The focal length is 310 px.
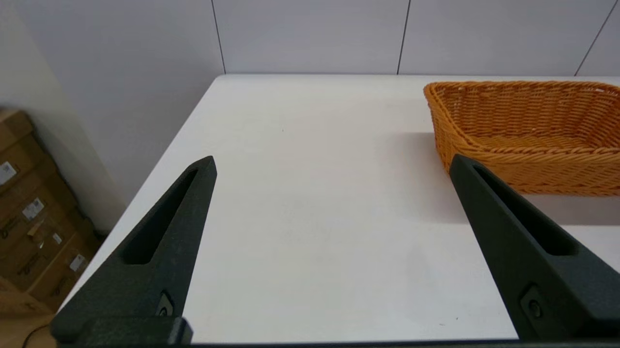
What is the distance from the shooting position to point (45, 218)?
1.032m

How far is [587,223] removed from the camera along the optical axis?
372mm

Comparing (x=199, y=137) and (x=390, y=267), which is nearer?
(x=390, y=267)

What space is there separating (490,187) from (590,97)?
568 millimetres

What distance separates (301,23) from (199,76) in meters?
0.273

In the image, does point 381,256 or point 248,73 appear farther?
point 248,73

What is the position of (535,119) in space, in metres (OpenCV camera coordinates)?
(0.369, -0.099, 0.518)

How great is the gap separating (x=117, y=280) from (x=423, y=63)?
2.508 feet

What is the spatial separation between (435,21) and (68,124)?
103.6 centimetres

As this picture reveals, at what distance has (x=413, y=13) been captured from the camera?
645 mm

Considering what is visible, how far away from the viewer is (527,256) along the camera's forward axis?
0.079m

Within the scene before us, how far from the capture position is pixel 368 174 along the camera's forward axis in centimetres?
44.6

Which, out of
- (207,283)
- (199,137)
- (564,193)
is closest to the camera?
(207,283)

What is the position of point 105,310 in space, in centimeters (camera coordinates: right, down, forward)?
(-4.2, 2.7, 6.3)

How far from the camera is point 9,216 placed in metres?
0.910

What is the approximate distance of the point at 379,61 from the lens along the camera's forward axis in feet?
2.329

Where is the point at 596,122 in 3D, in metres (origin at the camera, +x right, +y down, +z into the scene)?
(0.456, -0.091, 0.502)

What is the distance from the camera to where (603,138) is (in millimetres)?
489

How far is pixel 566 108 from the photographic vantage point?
0.508 meters

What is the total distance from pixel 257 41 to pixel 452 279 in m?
0.606

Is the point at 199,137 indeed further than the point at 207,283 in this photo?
Yes

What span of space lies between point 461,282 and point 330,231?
0.147 meters

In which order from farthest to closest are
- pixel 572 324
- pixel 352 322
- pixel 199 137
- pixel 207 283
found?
pixel 199 137 > pixel 207 283 > pixel 352 322 > pixel 572 324
